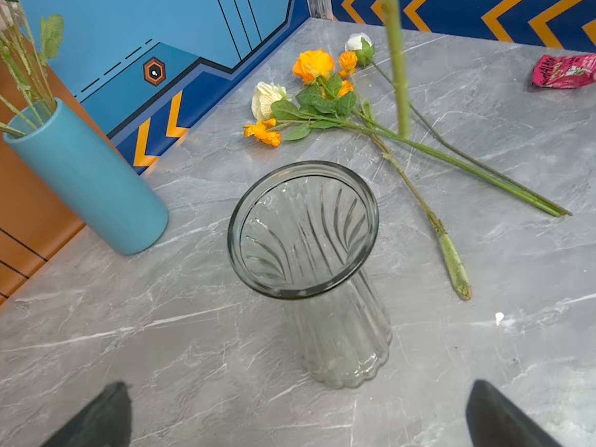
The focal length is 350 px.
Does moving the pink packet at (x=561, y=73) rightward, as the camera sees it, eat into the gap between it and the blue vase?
no
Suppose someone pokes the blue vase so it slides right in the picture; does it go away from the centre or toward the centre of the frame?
toward the centre
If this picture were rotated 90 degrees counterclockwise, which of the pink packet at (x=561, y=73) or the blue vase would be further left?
the pink packet
